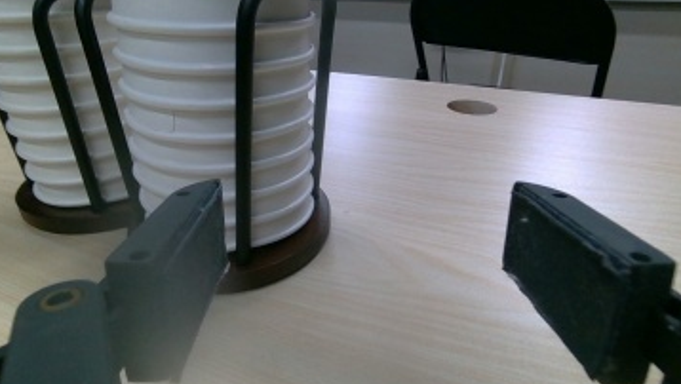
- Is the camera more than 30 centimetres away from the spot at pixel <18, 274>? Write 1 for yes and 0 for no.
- 0
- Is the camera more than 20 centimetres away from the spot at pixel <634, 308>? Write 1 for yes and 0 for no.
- 0
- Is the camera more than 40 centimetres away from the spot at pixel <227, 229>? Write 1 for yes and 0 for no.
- 0
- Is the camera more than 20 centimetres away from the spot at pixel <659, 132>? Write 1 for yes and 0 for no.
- 1
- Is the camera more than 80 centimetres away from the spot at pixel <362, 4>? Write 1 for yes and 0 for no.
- 1
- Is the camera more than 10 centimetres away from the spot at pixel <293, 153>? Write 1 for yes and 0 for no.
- 1
